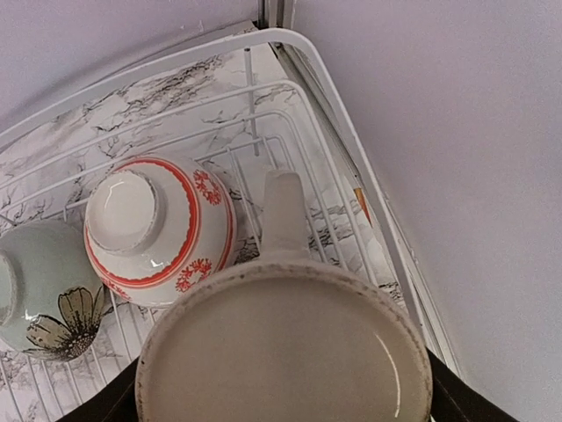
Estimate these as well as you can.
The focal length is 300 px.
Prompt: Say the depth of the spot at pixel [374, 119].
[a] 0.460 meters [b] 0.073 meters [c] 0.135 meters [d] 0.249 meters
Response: d

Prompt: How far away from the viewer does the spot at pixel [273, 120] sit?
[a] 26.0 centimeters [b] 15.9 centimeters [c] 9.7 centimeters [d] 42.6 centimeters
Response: a

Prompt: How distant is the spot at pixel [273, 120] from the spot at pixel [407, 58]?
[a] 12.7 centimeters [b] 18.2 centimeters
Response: a

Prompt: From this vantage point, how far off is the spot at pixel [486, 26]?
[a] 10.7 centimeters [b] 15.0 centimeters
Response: a

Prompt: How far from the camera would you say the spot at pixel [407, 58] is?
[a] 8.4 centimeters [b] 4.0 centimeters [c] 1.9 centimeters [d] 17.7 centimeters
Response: d

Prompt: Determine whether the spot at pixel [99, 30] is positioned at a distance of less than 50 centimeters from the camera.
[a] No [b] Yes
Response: b

